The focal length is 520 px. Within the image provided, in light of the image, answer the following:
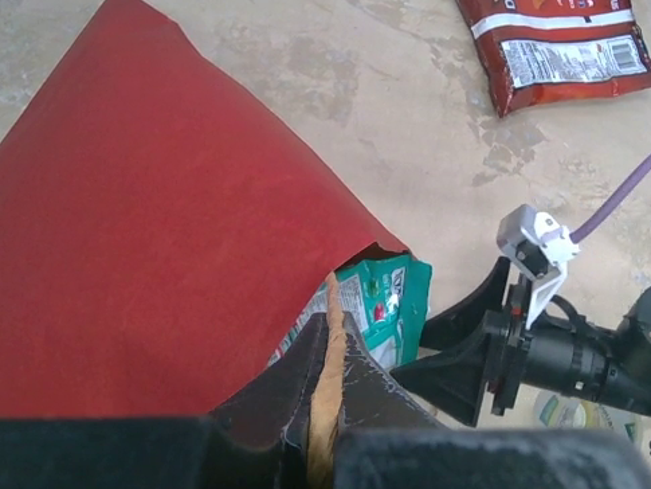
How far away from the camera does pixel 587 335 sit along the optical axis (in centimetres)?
36.4

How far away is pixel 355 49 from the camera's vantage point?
0.532 meters

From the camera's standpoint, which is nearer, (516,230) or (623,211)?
(516,230)

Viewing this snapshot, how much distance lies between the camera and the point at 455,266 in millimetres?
523

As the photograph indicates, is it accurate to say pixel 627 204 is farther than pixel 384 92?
Yes

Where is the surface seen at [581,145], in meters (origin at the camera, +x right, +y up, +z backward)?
(0.302, 0.116, -0.591)

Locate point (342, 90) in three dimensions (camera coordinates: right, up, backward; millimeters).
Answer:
(18, 154, -521)

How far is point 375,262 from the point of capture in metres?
0.397

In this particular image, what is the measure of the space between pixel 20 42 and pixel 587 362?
51.5 centimetres

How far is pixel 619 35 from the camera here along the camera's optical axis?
0.604m

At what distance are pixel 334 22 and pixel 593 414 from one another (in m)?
0.477

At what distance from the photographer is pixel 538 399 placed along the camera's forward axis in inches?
20.45

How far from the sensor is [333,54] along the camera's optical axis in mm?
524

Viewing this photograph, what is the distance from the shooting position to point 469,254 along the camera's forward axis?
530 mm

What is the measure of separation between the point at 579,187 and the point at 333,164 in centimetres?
29.4

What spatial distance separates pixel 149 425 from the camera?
0.034 metres

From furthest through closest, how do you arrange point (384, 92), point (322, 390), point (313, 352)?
1. point (384, 92)
2. point (313, 352)
3. point (322, 390)

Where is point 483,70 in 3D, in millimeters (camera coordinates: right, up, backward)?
(178, 195, -570)

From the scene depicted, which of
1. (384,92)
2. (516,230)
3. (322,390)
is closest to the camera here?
(322,390)

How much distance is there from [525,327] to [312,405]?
0.308 m

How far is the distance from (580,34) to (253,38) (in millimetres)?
387

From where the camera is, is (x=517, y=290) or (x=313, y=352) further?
(x=517, y=290)

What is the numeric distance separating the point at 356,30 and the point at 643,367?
409mm
